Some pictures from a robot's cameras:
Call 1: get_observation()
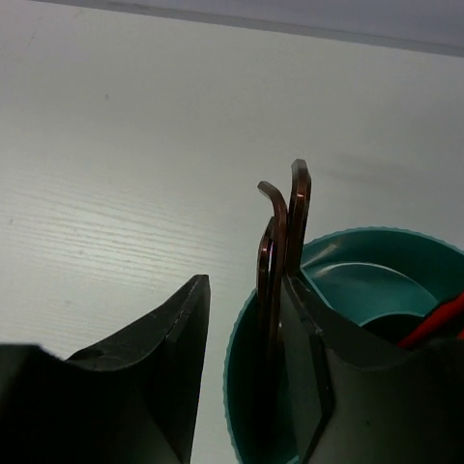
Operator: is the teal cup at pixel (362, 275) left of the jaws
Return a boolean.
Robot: False
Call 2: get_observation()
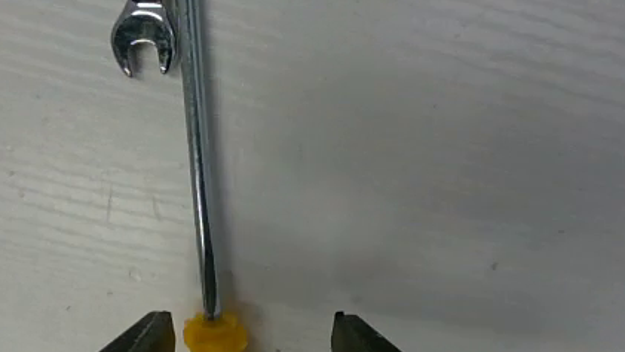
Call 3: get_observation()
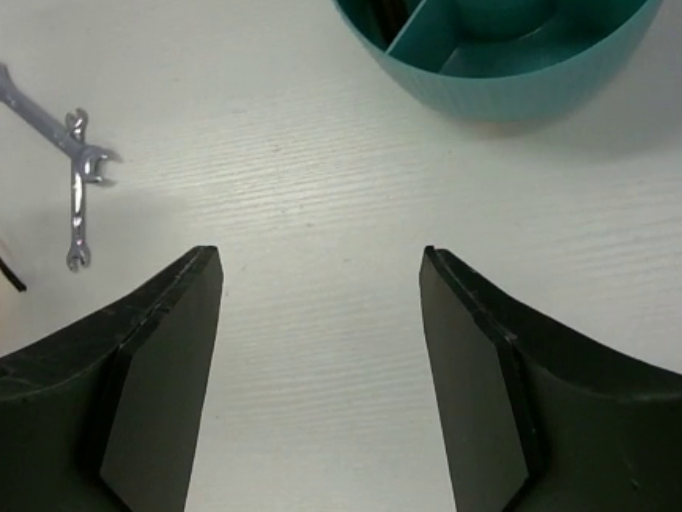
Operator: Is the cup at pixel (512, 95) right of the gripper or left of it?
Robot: right
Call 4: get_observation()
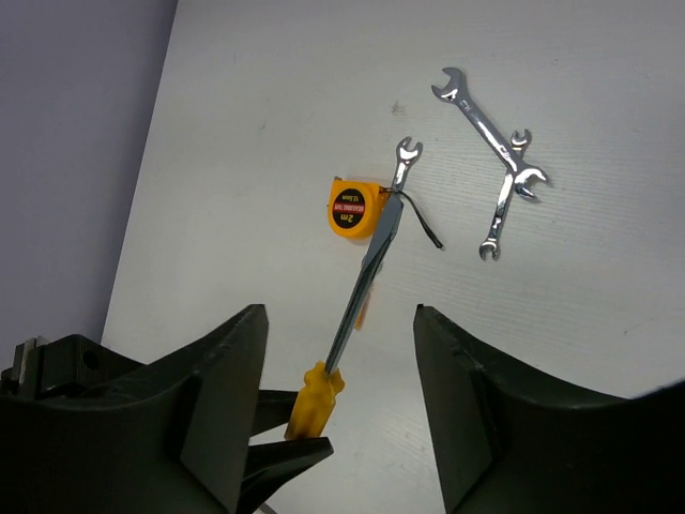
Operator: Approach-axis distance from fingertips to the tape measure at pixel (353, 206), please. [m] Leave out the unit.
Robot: 0.217
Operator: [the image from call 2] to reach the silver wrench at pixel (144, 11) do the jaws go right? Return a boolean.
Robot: False
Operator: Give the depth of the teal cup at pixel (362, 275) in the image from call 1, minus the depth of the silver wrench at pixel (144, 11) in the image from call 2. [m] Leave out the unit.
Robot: 0.093
